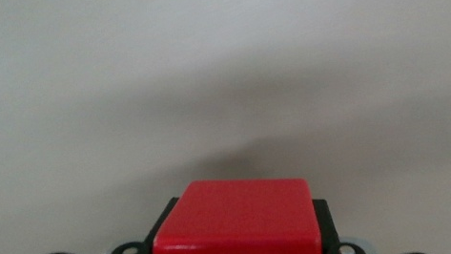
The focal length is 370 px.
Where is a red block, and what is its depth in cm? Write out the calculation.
Pixel: (236, 241)
Edges: (154, 241), (320, 241)
Apparent size = 320 − 154 = 166 px
Real size ≈ 5.0 cm
Distance from the camera = focal length × real size / apparent size = 370 × 5.0 / 166 = 11.1 cm
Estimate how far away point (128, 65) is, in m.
0.240
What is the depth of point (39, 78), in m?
0.237
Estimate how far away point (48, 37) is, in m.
0.235
